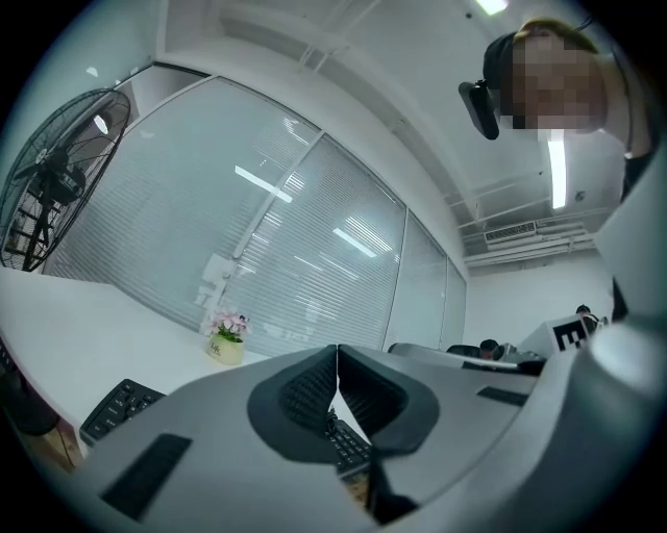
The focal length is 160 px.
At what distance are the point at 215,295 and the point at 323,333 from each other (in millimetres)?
555

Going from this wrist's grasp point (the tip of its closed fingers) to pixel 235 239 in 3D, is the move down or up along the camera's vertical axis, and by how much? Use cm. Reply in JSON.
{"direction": "up", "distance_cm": 17.6}

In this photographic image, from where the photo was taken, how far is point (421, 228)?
1542mm

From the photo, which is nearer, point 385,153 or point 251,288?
point 251,288

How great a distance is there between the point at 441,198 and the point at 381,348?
89.11 inches

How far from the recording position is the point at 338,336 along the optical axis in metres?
0.84

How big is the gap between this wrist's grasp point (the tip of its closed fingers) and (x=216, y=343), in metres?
0.51

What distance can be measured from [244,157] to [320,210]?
0.53 metres

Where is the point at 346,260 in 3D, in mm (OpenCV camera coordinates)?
(79, -38, 954)

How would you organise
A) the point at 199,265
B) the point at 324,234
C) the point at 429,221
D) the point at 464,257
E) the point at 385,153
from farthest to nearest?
the point at 464,257 → the point at 429,221 → the point at 385,153 → the point at 324,234 → the point at 199,265

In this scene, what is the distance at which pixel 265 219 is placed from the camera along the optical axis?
72.8cm

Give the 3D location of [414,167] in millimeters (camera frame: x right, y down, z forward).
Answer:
(1028, -1277, 1683)

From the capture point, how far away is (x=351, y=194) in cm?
107.5

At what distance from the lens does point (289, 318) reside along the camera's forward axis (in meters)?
0.72

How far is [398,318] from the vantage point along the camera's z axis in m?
1.11

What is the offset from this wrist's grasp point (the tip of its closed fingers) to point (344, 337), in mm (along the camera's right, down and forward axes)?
(55, 357, 754)

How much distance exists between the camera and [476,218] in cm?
191.9

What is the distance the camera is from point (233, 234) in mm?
641

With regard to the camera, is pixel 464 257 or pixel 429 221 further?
pixel 464 257

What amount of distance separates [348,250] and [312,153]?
0.72 metres

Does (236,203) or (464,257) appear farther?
(464,257)

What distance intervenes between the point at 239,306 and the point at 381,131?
7.032 ft

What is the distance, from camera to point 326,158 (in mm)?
1007

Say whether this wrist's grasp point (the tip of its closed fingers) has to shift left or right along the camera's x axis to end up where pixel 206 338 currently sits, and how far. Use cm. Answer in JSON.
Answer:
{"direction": "left", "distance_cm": 51.1}

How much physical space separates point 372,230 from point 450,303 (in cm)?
152.2

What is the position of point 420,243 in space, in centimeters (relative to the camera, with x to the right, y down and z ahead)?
(88.2, -24.3, 147.2)

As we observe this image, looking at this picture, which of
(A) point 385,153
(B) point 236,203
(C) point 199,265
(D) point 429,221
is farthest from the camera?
(D) point 429,221
